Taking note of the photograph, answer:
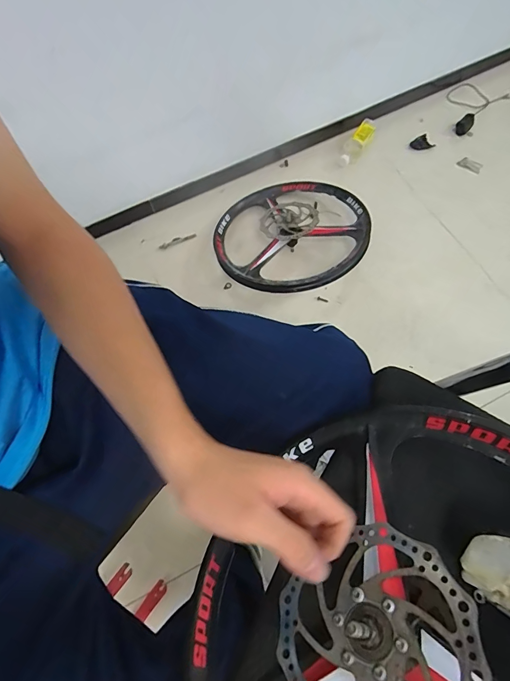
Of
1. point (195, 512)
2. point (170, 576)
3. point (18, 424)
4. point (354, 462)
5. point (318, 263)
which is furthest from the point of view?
point (318, 263)

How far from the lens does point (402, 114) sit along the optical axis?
1.26 metres

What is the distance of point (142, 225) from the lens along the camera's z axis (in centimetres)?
109.2

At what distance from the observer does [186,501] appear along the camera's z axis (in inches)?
9.18

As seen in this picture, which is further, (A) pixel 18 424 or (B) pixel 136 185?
(B) pixel 136 185

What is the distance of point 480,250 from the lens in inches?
47.57

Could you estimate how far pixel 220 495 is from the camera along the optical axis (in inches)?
8.88

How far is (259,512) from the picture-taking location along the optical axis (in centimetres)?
21.6

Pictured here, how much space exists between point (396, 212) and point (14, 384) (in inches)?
39.64

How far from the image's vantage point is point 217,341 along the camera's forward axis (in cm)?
40.3

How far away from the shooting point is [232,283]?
3.471 feet

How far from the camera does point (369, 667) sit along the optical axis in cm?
25.6

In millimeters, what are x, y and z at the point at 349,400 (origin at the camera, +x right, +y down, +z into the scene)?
(104, 67, 404)

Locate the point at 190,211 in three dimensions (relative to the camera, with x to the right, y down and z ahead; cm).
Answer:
(-19.0, -38.0, 115.5)

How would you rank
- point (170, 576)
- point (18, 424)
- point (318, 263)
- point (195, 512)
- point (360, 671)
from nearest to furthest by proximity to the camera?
point (195, 512), point (360, 671), point (18, 424), point (170, 576), point (318, 263)

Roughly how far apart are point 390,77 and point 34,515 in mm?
1506

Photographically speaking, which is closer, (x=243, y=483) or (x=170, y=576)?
(x=243, y=483)

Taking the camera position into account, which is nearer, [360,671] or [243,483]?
[243,483]

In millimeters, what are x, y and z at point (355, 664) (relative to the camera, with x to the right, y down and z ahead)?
(74, 239, 262)

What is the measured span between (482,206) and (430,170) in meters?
0.20

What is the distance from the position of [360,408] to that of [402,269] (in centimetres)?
72.8

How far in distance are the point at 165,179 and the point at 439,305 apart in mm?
772

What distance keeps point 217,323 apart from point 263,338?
0.05m
